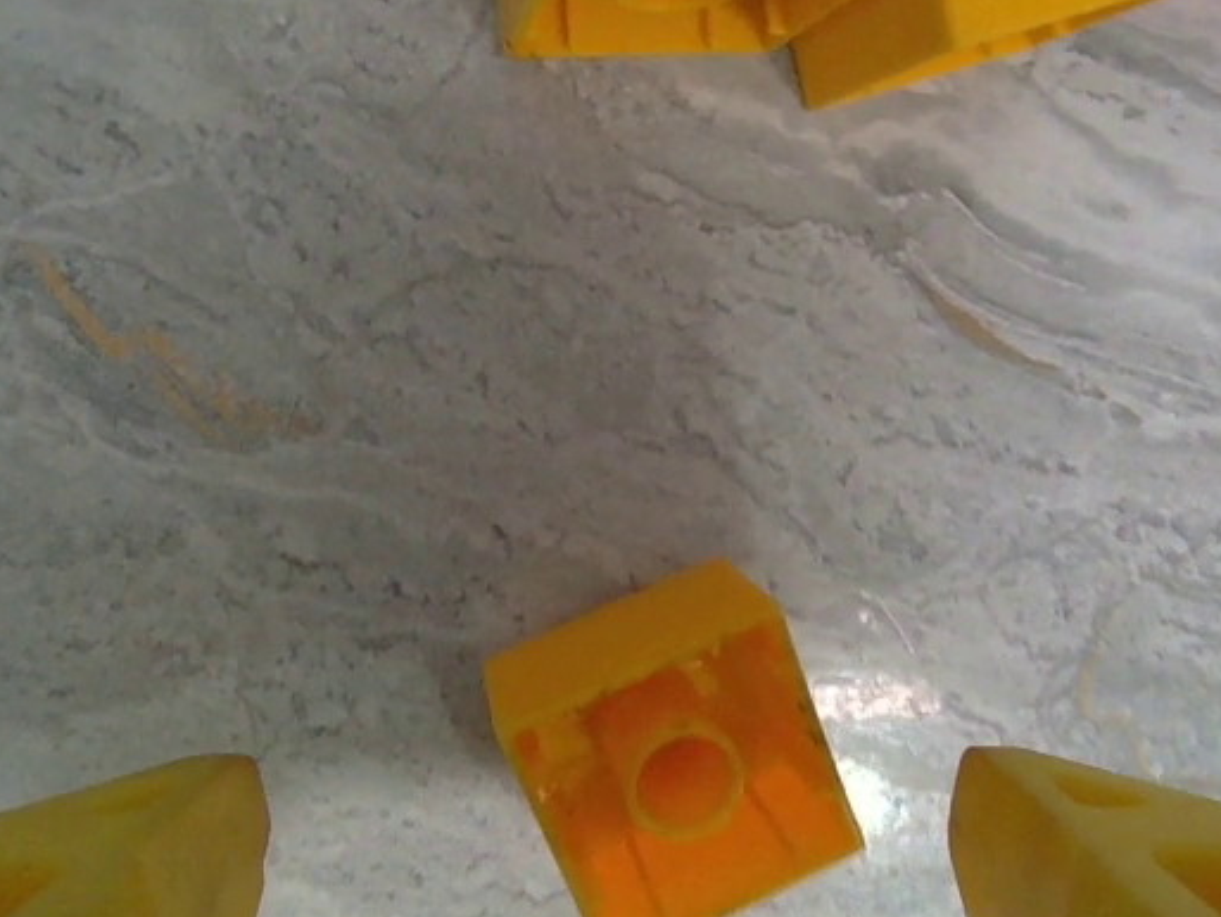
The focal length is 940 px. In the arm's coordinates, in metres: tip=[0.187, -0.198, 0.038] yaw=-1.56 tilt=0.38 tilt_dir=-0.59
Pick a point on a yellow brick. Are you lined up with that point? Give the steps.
Yellow brick: at (671, 789)
Spot straight below the gripper: (595, 783)
Error right in the picture ≈ 0.009 m
Error up in the picture ≈ -0.003 m
Picture right, in the arm's axes = (cos(yaw), sin(yaw)) = (cos(-1.56), sin(-1.56)) = (0.011, -1.000)
Picture up, in the arm's axes = (-sin(yaw), cos(yaw)) = (1.000, 0.011)
Move = error right · picture right + error up · picture up = 0.009 · (0.011, -1.000) + (-0.003) · (1.000, 0.011) = (-0.003, -0.009) m
Goal = tip + move = (0.187, -0.198) + (-0.003, -0.009) = (0.184, -0.207) m
Length of the move = √((-0.003)² + (-0.009)²) = 0.009 m
Lined up (within 0.02 m)? 0.009 < 0.02, so yes
